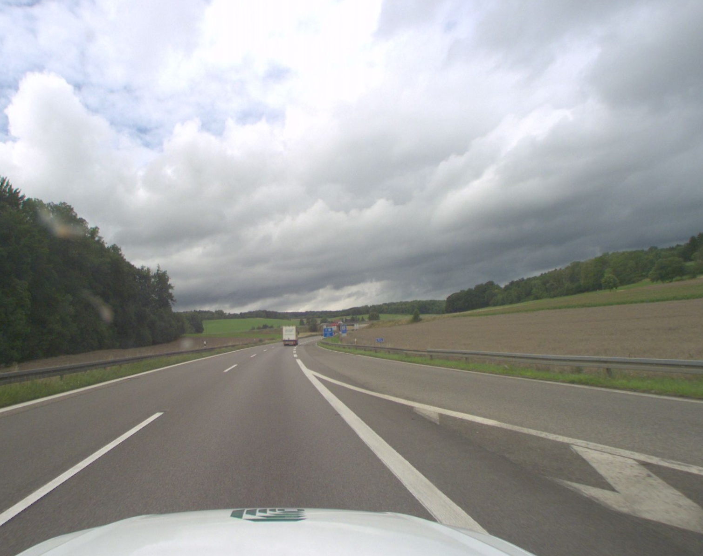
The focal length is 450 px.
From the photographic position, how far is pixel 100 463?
16.1ft

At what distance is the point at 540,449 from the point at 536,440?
1.96 feet

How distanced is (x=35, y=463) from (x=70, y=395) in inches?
310

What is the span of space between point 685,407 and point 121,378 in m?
17.0

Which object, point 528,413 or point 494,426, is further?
point 528,413

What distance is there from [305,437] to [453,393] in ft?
21.0

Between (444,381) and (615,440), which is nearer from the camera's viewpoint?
(615,440)

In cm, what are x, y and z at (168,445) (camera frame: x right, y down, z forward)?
(-263, 235, 589)

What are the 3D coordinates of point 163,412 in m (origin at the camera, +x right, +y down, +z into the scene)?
(-3.95, 2.75, 8.67)

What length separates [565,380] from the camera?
1504cm

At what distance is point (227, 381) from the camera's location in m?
15.7

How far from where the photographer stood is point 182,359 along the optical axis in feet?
95.6

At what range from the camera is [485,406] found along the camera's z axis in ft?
33.4

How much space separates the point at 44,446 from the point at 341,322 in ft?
156

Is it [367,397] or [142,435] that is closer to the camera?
[142,435]

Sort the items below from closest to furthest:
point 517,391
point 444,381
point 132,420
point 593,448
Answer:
point 593,448, point 132,420, point 517,391, point 444,381

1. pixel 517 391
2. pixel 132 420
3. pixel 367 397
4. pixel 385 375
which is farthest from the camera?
pixel 385 375

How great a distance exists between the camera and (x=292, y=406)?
9.79 m

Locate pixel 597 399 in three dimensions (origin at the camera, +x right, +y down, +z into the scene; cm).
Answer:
(531, 274, 1109)

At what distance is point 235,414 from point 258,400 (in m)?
2.04

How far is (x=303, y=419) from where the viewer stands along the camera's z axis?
828cm

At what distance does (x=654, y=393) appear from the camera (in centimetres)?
1194

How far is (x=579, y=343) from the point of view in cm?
4193
